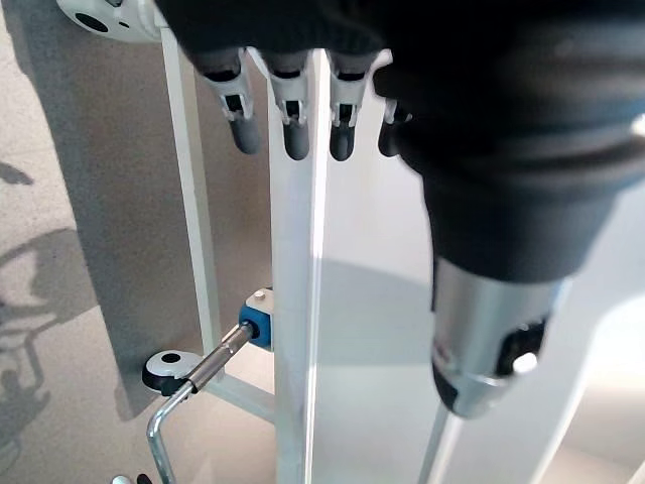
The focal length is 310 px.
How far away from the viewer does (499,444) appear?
23.2 centimetres

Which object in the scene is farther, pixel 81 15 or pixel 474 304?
pixel 81 15

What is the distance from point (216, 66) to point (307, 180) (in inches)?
5.79

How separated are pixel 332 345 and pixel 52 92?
567 mm

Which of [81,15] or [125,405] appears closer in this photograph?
[81,15]

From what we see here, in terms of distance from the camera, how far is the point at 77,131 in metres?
0.51

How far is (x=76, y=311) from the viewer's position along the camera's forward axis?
586 millimetres

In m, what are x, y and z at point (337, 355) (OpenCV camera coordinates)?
(0.007, 0.087, 0.286)

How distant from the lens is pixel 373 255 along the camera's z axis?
235 millimetres

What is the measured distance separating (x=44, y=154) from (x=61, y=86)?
108 mm

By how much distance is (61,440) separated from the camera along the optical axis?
0.63 m

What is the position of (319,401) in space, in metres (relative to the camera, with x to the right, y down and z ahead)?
(-0.009, 0.143, 0.317)

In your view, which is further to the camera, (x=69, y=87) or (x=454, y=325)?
(x=69, y=87)

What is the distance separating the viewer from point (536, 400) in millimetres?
208

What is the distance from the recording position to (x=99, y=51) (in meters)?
0.51

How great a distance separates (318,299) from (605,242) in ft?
0.64

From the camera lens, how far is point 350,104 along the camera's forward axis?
0.15 meters
